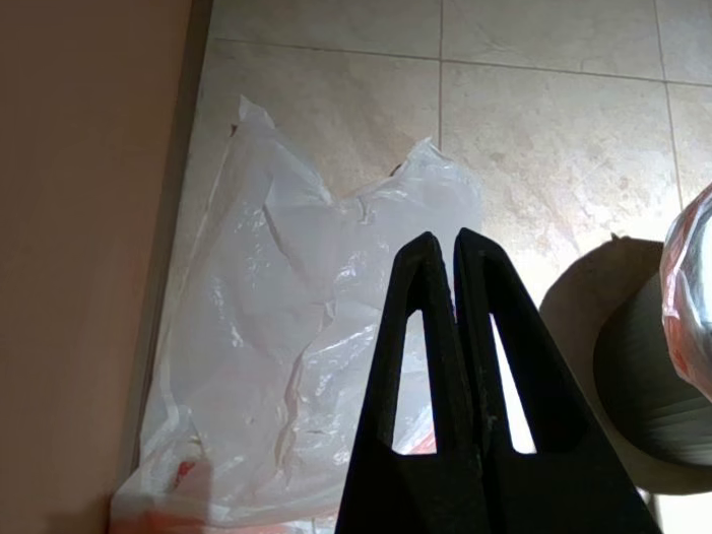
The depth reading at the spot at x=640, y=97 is 86.6 cm.
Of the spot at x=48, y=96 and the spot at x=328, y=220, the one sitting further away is the spot at x=328, y=220.
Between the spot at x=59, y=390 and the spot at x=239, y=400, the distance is 15.7 cm.
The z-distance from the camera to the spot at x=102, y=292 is 49.8 cm.
